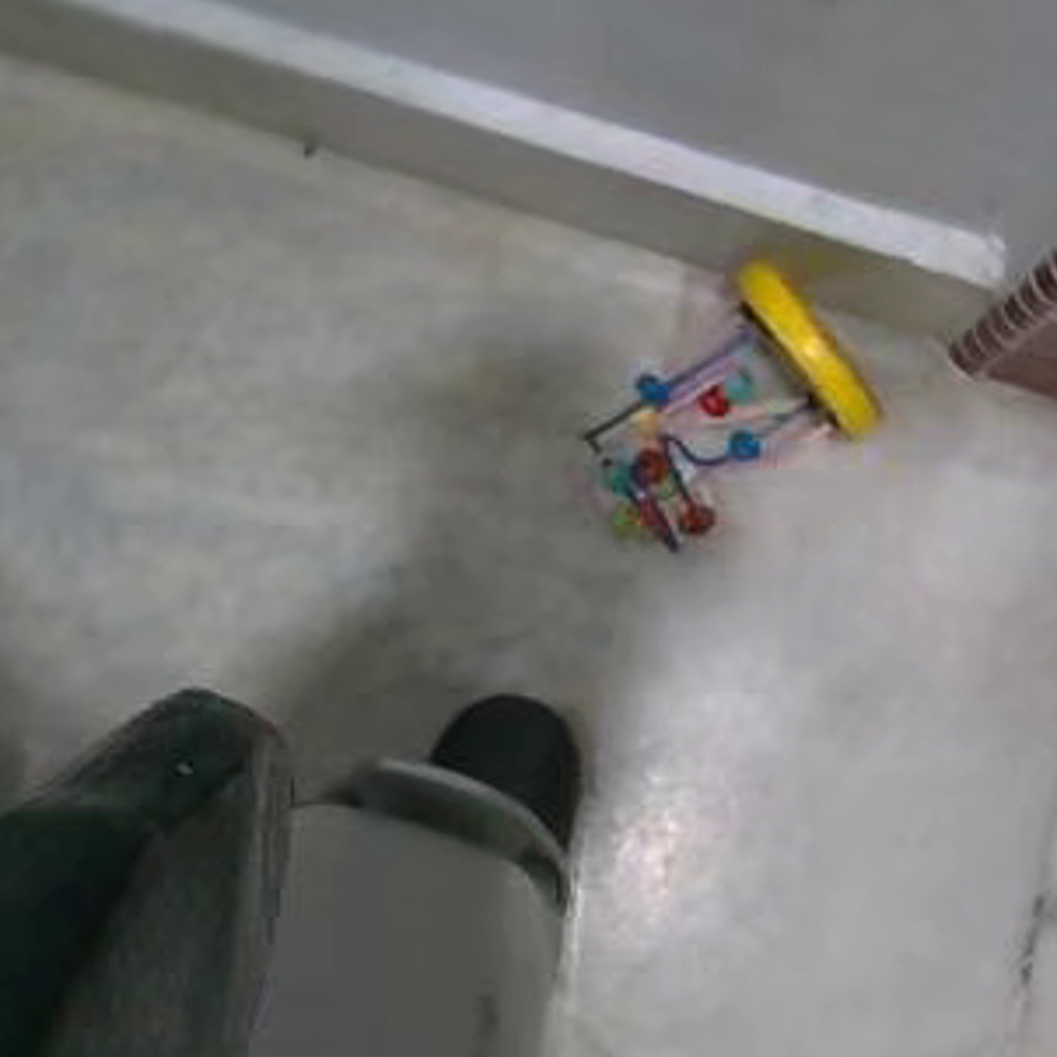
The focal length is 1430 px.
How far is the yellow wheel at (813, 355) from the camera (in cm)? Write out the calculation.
True span ≈ 8.4 cm
Edge pixels: (745, 265), (870, 429)
Apparent span = √((870 - 745)² + (429 - 265)²) = 206 px
Depth = focal length × true span / apparent span = 1430 × 8.4 / 206 = 58.3 cm
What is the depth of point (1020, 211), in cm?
51.6
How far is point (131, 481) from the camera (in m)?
0.634
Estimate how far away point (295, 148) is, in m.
0.637
